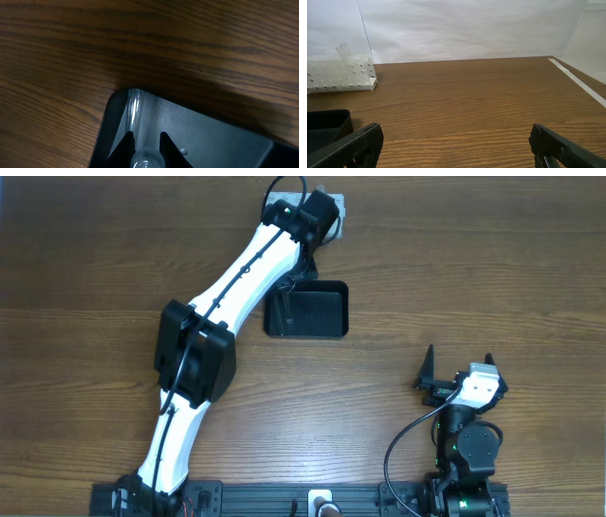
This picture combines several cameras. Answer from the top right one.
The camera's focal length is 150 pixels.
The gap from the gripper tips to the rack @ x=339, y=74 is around 446 millimetres.
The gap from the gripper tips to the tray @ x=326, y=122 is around 345 millimetres.
